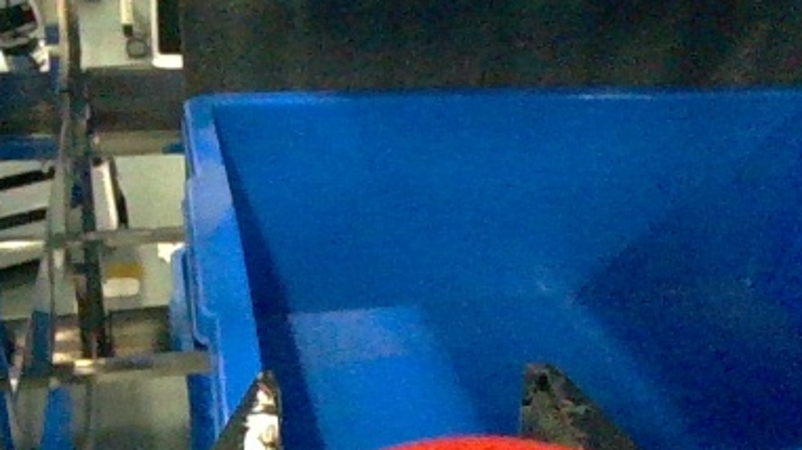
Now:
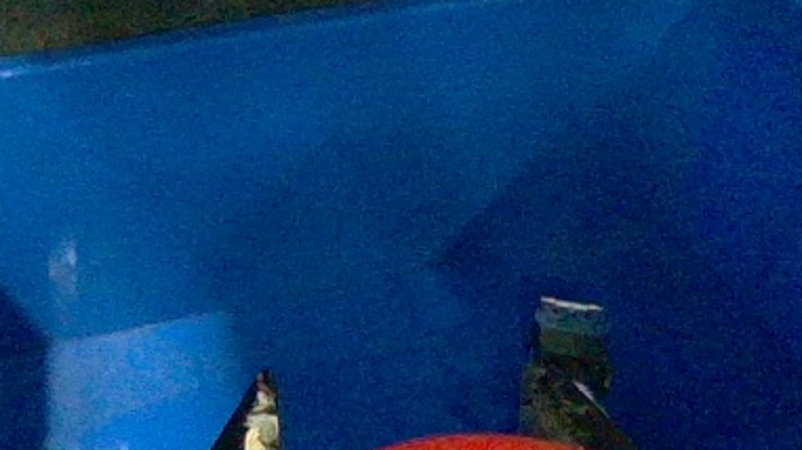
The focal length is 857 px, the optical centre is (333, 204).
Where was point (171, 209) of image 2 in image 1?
[403, 217]
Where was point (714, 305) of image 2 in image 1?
[789, 344]
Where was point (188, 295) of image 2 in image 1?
[395, 288]
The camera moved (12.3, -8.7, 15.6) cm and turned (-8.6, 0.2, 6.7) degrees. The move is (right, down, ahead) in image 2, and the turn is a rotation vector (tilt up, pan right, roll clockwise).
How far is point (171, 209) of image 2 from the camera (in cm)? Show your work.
Same point in image 1: (403, 217)
Lens distortion: small
With the camera's turn undone = (403, 217) rotated by (8.6, -0.2, -6.7) degrees = (394, 80)
Shift in x = 394 - 171 = 223 px
Pixels from centre = 394 - 333 = 61 px
Depth = (focal length * move right - pixels from centre * move ahead) / shift = (857 * 12.3 - 61 * 15.6) / 223 = (10541.1 - 951.6) / 223 = 9589.5 / 223 = 43.0 cm
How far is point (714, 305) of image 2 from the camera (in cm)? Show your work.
Same point in image 1: (789, 344)
Lens distortion: small
With the camera's turn undone = (789, 344) rotated by (8.6, -0.2, -6.7) degrees = (787, 161)
Shift in y = 161 - 305 = -144 px
Pixels from centre = 161 - 204 = -43 px
Depth = (focal length * move down - pixels from centre * move ahead) / shift = (857 * (-8.7) - (-43) * 15.6) / (-144) = (-7455.9 - (-670.8)) / (-144) = -6785.1 / (-144) = 47.1 cm
